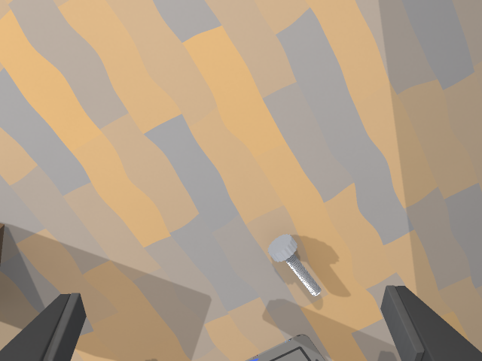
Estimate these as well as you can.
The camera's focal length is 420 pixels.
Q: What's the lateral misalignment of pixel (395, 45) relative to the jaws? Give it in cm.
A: It comes to 4.8cm right.
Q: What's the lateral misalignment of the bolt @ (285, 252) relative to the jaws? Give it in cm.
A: It comes to 1.7cm right.
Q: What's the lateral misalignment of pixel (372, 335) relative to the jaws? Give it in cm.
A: It comes to 5.3cm right.
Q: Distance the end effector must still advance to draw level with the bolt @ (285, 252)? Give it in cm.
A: Close to 2.0cm.
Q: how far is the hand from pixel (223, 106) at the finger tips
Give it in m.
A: The fingertips are 0.057m from pixel (223, 106).
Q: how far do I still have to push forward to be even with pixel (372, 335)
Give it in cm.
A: Something like 2.2cm.
